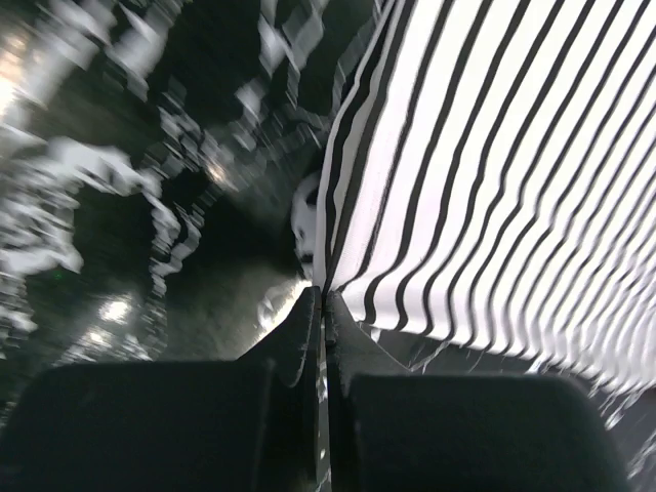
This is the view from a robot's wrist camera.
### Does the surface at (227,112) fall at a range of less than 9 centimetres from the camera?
No.

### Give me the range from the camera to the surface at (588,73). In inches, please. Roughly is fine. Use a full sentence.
The estimated depth of the surface at (588,73) from the camera is 8 inches.

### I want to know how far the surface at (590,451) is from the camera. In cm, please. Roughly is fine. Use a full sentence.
The estimated depth of the surface at (590,451) from the camera is 3 centimetres.

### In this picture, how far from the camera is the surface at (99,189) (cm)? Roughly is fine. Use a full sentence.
The z-distance from the camera to the surface at (99,189) is 13 centimetres.

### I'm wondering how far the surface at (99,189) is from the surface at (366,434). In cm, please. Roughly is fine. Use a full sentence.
Taking depth into account, the surface at (366,434) and the surface at (99,189) are 13 centimetres apart.

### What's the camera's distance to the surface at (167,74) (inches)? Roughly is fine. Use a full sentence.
Measured from the camera, the surface at (167,74) is 5 inches away.

